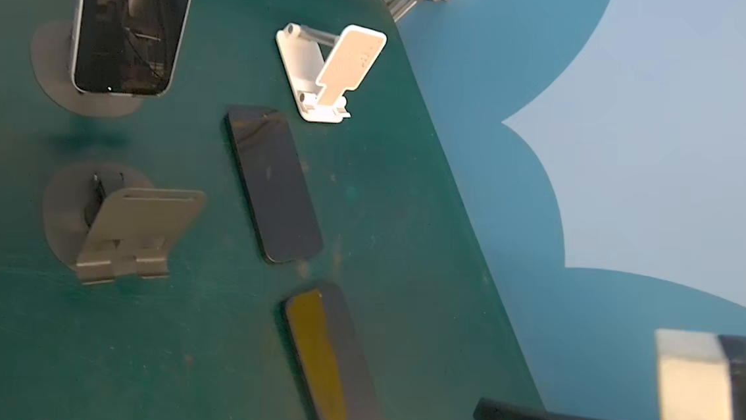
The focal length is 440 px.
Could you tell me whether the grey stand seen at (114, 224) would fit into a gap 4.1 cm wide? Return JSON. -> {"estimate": false}
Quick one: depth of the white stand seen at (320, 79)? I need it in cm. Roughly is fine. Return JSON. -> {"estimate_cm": 46}
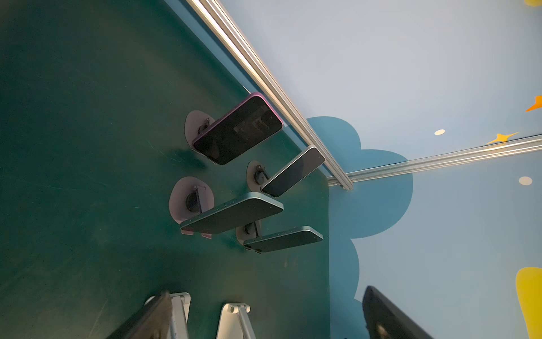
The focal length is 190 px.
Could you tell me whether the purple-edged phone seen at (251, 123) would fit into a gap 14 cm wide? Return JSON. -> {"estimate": true}
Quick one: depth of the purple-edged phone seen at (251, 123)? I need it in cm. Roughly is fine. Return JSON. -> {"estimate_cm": 29}
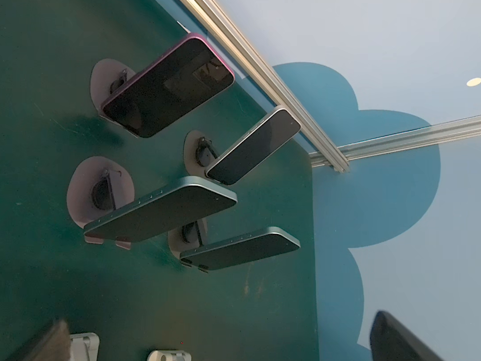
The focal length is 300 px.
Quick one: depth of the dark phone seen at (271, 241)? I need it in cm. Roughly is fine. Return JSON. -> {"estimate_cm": 34}
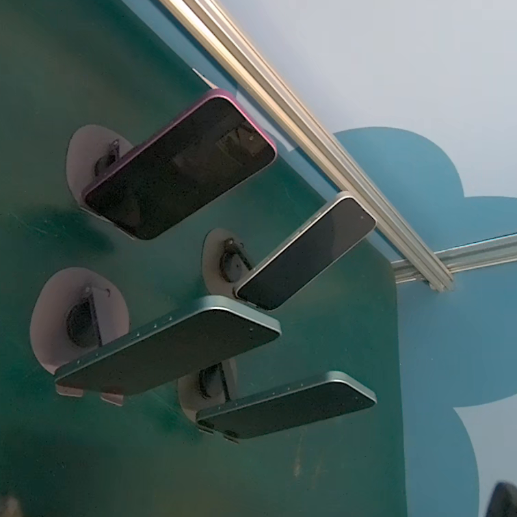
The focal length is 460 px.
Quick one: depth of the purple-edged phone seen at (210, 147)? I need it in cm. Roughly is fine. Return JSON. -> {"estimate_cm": 32}
